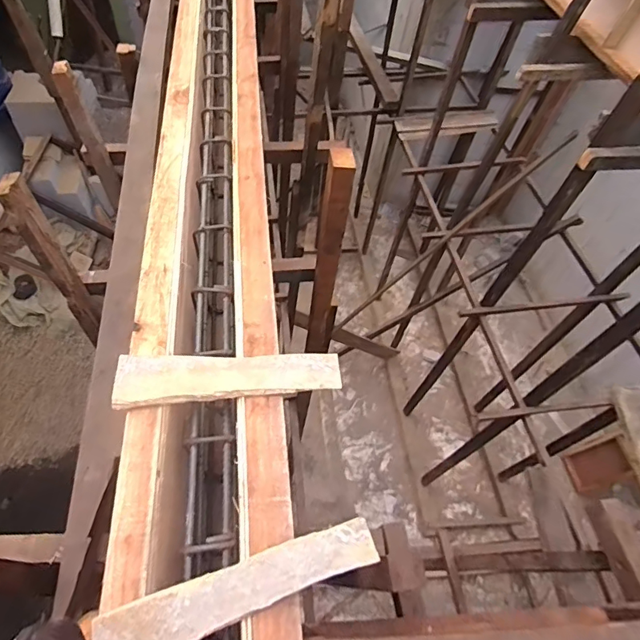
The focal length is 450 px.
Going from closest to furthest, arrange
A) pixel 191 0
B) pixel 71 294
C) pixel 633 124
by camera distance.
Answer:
pixel 71 294 → pixel 191 0 → pixel 633 124

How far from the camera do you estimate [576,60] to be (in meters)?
2.02

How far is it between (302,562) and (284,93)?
6.344ft

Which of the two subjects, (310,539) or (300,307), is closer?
(310,539)

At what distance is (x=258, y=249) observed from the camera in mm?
849

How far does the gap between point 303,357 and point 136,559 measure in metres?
0.35

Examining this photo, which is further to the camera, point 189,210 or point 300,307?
point 300,307

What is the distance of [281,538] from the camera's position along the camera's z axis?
0.61 m

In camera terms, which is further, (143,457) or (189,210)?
(189,210)

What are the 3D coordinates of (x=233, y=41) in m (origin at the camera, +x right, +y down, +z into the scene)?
(-0.257, -0.822, 1.233)

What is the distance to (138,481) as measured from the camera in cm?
62.2

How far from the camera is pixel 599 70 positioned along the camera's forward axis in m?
2.06

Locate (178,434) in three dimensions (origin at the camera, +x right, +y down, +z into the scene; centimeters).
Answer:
(-22.3, 17.6, 69.9)

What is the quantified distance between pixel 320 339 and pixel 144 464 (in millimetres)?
962

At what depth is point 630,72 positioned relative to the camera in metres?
1.84

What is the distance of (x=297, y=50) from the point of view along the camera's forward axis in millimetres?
1818

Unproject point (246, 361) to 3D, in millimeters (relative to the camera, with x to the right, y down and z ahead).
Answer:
(-120, 64, 712)

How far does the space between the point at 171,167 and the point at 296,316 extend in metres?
1.58

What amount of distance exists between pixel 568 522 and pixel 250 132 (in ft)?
6.82

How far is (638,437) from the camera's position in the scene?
2273 millimetres

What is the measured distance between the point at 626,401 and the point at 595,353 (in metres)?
0.60

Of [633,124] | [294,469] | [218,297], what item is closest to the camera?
[218,297]

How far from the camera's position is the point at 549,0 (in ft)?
7.13
